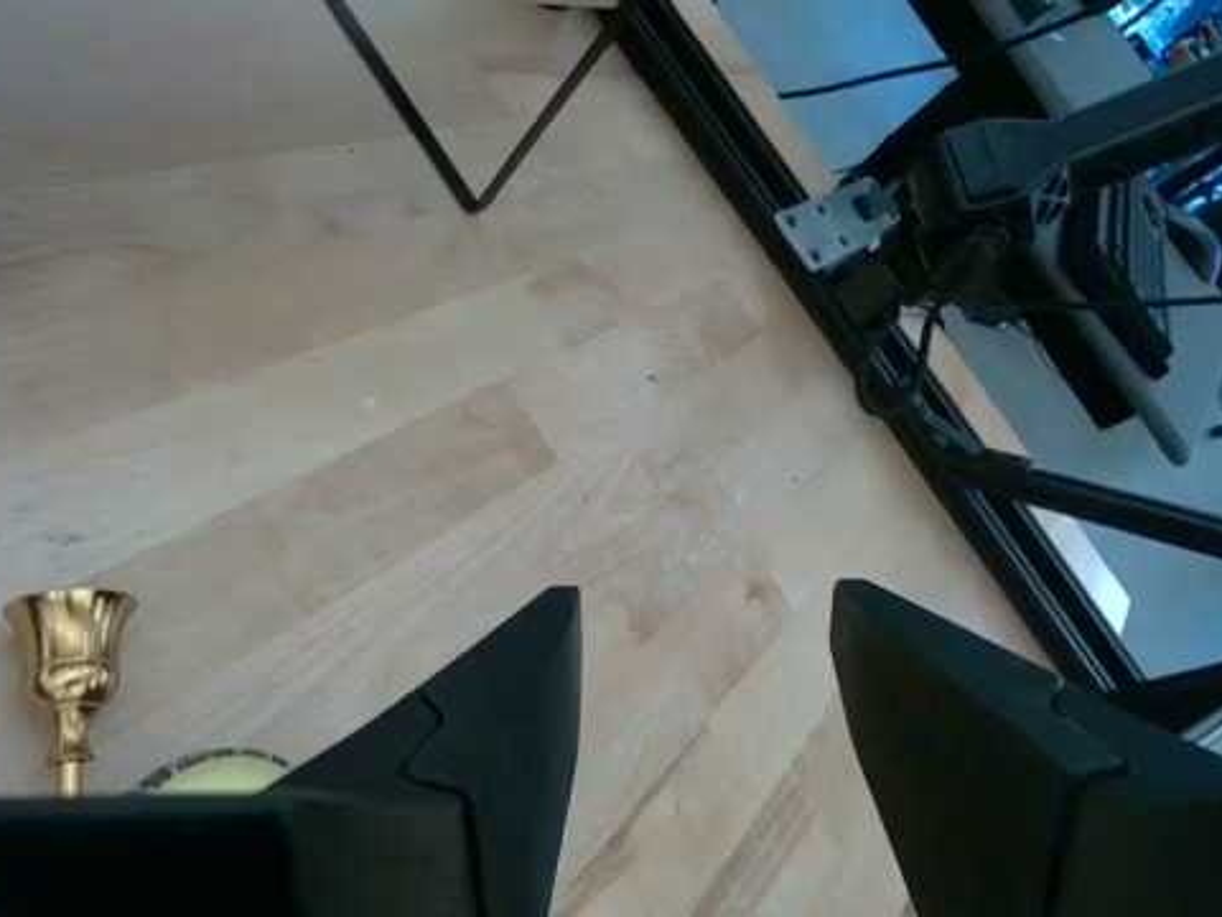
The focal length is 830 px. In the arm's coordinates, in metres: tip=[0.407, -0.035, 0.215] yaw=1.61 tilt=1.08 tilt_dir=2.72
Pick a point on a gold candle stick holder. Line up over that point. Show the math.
Gold candle stick holder: pixel (67, 622)
Spot straight below the gripper: (215, 822)
Gap right in the image ≈ -0.057 m
Gap up in the image ≈ 0.043 m
Image right, in the arm's axes = (cos(yaw), sin(yaw)) = (cos(1.61), sin(1.61)) = (-0.039, 0.999)
Image up, in the arm's axes = (-sin(yaw), cos(yaw)) = (-0.999, -0.039)
Move = gap right × image right + gap up × image up = -0.057 × (-0.039, 0.999) + 0.043 × (-0.999, -0.039) = (-0.041, -0.059) m
Goal = tip + move = (0.407, -0.035) + (-0.041, -0.059) = (0.366, -0.094) m
Length of the move = √((-0.041)² + (-0.059)²) = 0.072 m
Lined up before the move (within 0.02 m)? 0.072 ≥ 0.02, so no
